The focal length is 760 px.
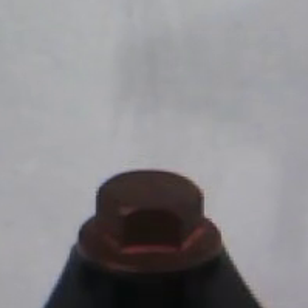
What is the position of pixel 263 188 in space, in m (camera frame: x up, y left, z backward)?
(-0.010, -0.034, -0.237)

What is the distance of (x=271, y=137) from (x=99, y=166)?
54 mm

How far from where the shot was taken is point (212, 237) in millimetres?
104

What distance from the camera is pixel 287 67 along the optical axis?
0.24 m

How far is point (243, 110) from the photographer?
23.7 cm

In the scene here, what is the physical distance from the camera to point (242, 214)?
0.24 metres

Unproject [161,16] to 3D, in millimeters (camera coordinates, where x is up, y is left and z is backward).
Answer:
(44, -2, -238)

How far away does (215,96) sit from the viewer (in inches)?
9.34

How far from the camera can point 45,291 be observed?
0.789 feet

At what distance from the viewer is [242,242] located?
0.779 ft

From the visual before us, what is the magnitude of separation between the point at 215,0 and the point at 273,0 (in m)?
0.02

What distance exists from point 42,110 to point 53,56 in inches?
0.69

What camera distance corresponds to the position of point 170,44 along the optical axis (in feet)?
0.78

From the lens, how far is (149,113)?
0.24m

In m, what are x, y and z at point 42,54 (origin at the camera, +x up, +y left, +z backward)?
(0.031, 0.036, -0.240)
